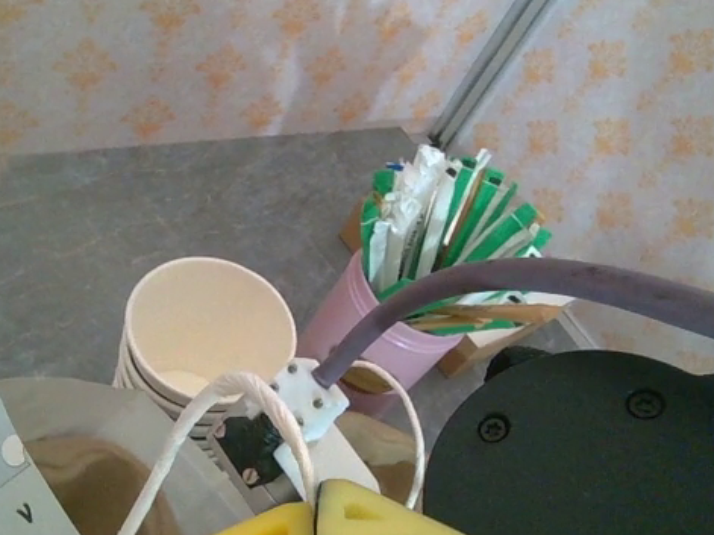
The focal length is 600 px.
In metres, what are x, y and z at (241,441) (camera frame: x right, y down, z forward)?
(-0.038, 0.057, 0.189)

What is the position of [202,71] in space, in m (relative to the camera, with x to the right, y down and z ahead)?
(-0.162, -0.204, 0.620)

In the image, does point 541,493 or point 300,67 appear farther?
point 300,67

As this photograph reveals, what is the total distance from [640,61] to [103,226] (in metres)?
0.643

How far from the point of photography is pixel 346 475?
7.86 inches

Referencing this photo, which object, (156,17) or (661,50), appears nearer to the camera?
(156,17)

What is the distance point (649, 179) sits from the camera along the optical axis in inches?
30.06

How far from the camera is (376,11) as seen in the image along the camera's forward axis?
695 mm

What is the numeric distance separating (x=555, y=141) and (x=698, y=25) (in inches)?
8.08

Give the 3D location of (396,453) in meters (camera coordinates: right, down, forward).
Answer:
(0.029, 0.139, 0.441)

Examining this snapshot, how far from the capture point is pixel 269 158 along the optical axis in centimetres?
72.7

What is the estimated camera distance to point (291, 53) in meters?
0.673

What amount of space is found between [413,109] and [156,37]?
0.435 metres

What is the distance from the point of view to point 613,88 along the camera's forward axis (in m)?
0.777

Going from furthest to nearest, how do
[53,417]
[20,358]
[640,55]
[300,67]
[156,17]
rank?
[640,55], [300,67], [156,17], [20,358], [53,417]

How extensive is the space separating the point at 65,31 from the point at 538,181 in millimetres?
637

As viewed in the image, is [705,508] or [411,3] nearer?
[705,508]

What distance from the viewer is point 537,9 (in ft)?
2.655

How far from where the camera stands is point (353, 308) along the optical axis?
1.435 feet

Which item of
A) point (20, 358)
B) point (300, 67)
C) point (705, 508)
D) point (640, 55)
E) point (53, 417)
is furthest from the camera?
point (640, 55)

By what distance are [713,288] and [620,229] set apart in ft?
0.419

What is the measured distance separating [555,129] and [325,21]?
0.362m

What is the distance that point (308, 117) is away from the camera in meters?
0.775
